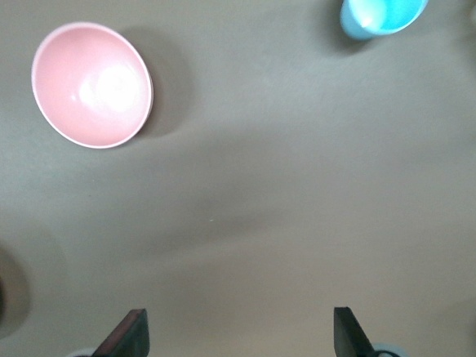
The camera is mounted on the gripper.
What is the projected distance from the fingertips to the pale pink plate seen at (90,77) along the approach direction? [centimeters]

Close to 25.1 centimeters.

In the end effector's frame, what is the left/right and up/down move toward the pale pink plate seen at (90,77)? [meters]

It's 0.203 meters to the left and 0.182 meters up.

